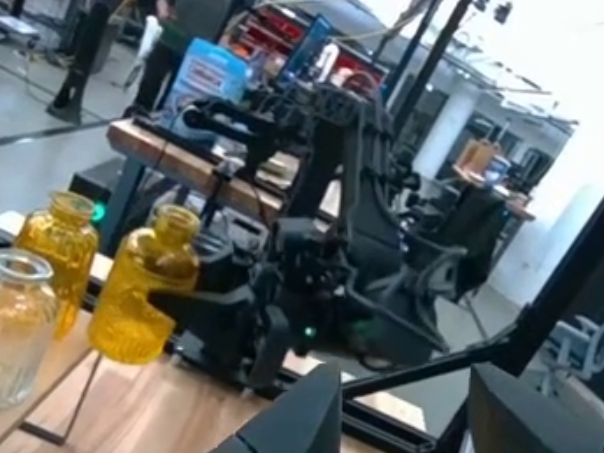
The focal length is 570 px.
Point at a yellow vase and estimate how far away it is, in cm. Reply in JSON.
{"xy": [157, 260], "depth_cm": 42.9}
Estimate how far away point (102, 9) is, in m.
4.672
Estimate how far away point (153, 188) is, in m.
1.972
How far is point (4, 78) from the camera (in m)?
4.434
